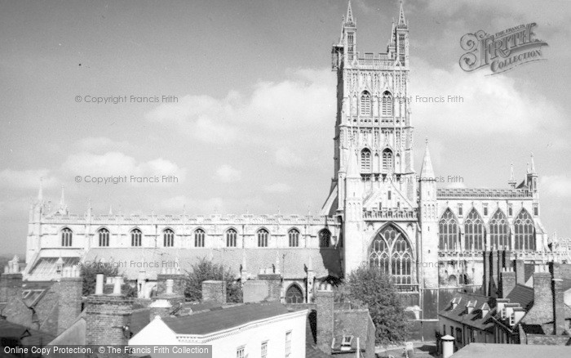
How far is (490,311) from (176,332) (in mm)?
24965

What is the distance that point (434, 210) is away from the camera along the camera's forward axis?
229 ft

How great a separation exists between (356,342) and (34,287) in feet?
102

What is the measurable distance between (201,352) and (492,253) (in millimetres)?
29643

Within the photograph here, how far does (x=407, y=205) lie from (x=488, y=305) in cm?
3284

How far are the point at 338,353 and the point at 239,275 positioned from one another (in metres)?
43.7

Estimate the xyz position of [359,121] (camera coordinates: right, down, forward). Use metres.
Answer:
(8.47, -6.60, 79.31)

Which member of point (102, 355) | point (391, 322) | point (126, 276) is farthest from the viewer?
point (126, 276)

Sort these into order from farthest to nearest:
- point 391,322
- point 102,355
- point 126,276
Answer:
point 126,276
point 391,322
point 102,355

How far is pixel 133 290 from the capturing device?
5800 cm

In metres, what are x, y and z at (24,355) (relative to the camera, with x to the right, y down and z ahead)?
(-6.14, 4.14, 16.28)

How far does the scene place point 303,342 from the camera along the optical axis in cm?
2383

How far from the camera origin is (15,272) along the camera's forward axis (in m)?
32.3

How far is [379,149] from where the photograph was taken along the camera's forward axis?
78.8 meters

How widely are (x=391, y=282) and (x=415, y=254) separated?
11294mm

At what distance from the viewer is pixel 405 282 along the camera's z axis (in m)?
68.9

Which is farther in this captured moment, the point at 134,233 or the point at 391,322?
the point at 134,233

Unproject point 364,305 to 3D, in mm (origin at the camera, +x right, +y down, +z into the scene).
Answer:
(5713, 9147, 50156)

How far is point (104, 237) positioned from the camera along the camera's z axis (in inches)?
2931

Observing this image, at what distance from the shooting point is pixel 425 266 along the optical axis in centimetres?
6894

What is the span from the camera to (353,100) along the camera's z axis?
79500 mm

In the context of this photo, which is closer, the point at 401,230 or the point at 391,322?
the point at 391,322

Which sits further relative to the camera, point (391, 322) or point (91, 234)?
point (91, 234)
